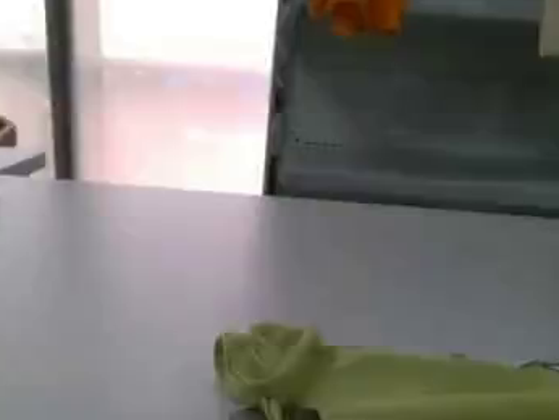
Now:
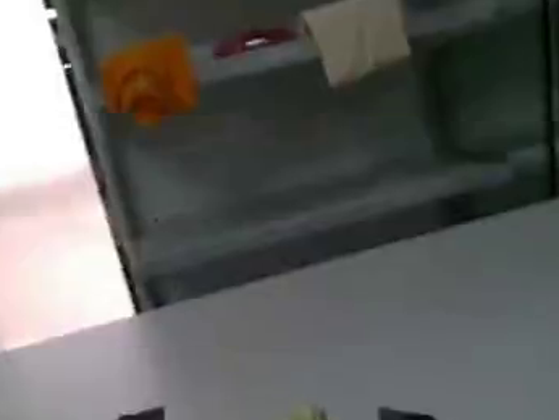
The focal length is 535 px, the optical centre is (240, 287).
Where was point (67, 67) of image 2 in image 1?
out of view
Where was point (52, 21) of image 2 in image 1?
out of view
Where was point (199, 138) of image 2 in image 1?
[370, 72]
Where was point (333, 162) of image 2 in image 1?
[493, 142]
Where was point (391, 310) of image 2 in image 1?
out of view
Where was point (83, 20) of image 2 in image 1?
out of view
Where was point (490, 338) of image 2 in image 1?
out of view
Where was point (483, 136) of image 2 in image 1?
out of view
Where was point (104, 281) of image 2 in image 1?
[221, 184]
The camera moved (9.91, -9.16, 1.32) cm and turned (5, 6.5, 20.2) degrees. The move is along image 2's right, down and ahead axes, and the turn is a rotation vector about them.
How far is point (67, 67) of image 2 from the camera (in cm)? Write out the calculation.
In image 1: out of view, so can't triangulate
Estimated depth ≈ 94.7 cm
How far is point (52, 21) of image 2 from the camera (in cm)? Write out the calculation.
In image 1: out of view, so can't triangulate
Estimated depth ≈ 92.9 cm
